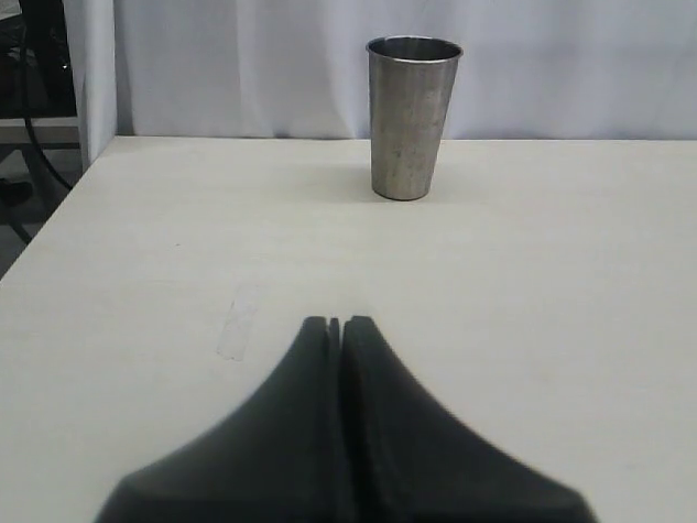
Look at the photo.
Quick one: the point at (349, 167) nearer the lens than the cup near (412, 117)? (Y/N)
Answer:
N
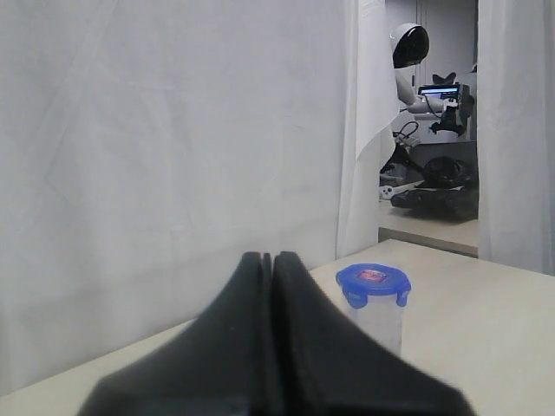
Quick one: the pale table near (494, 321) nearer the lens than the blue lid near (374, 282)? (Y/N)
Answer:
N
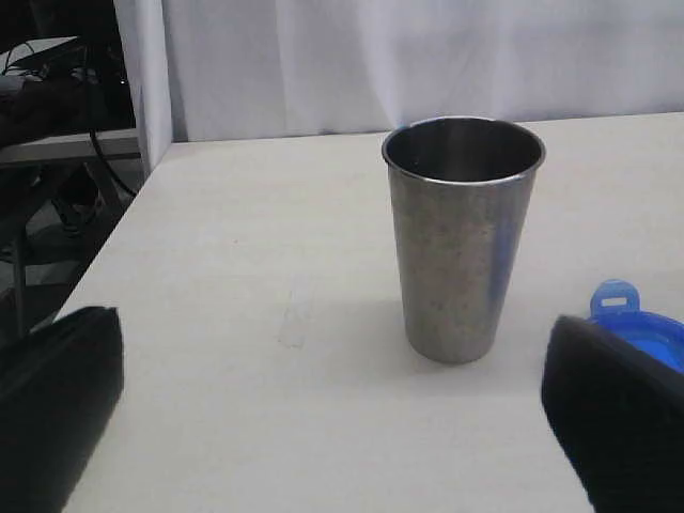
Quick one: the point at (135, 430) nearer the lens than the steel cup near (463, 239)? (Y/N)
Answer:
N
